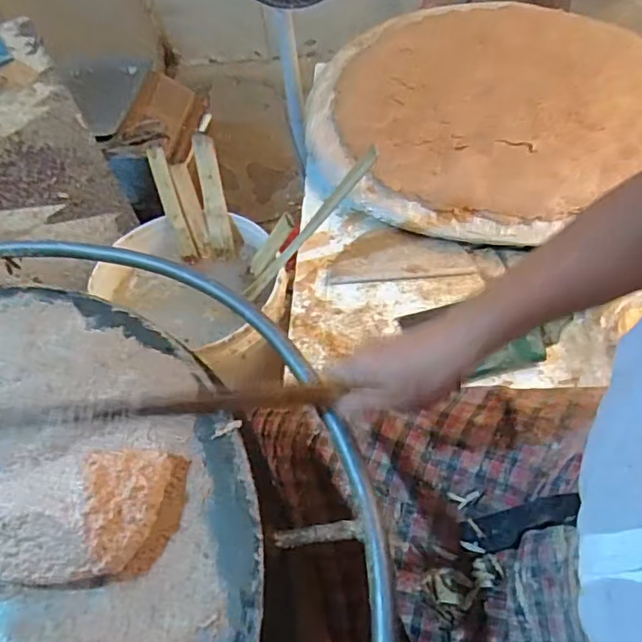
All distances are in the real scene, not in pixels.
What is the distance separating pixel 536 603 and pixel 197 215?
2.351 ft

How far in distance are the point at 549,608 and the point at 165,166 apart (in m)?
0.76

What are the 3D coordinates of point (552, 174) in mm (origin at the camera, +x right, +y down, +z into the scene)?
(359, -228, 832)

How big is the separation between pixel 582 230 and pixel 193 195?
0.64 m

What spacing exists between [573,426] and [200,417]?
13.89 inches

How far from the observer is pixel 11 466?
482mm

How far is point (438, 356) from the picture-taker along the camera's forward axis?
0.43 meters

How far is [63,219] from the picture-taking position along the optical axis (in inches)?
37.78

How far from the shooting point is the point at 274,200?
6.383ft

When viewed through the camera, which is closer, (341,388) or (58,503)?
(58,503)

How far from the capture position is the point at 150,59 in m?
2.39

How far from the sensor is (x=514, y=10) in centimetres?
109.1

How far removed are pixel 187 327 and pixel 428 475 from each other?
1.492 feet

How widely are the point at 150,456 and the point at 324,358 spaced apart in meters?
0.33

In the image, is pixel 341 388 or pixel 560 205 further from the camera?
pixel 560 205

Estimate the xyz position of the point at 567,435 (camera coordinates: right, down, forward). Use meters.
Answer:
(0.240, 0.110, 0.526)

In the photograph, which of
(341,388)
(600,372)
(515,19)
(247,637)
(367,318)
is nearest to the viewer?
(247,637)

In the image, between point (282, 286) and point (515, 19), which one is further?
point (515, 19)

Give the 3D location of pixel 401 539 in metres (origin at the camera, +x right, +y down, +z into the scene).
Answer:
(0.079, 0.208, 0.532)

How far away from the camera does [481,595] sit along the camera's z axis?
19.63 inches

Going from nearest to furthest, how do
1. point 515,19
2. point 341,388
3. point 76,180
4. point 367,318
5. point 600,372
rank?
point 341,388 → point 600,372 → point 367,318 → point 76,180 → point 515,19

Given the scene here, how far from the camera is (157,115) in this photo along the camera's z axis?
1384 mm
